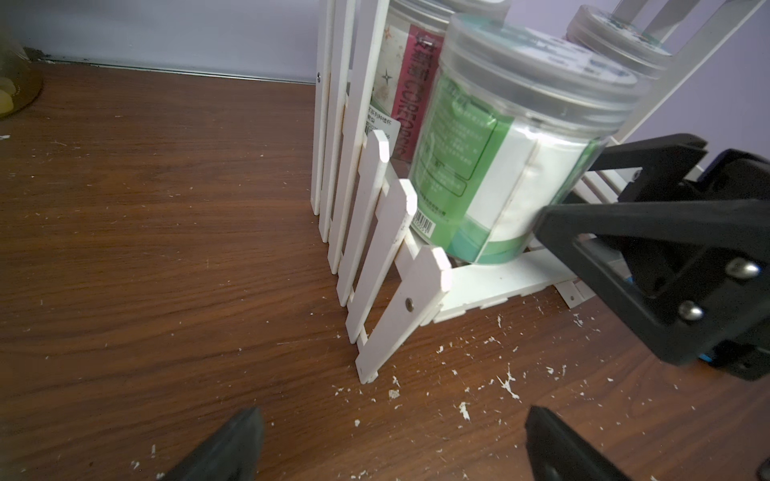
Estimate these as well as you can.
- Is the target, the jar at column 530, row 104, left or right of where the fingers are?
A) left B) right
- B) right
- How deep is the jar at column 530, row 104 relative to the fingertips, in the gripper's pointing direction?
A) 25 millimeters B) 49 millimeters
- B) 49 millimeters
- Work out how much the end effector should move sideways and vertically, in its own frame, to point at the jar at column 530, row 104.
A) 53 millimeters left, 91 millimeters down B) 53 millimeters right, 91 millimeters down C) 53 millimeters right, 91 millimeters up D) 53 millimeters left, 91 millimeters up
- C) 53 millimeters right, 91 millimeters up
